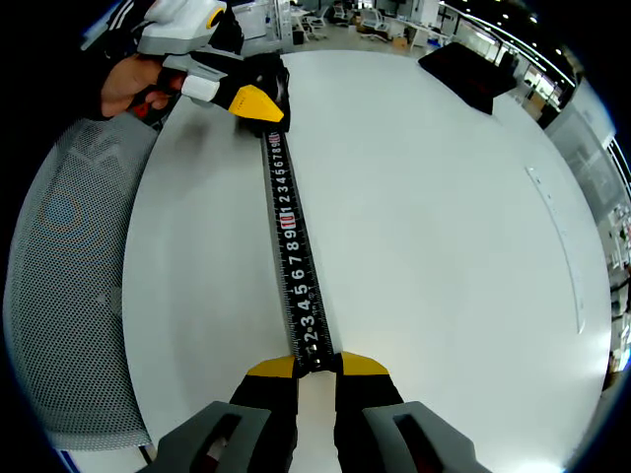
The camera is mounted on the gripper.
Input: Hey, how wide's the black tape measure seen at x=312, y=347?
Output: 2.2 cm
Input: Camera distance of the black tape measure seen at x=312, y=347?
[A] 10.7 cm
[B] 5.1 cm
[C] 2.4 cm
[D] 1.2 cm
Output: A
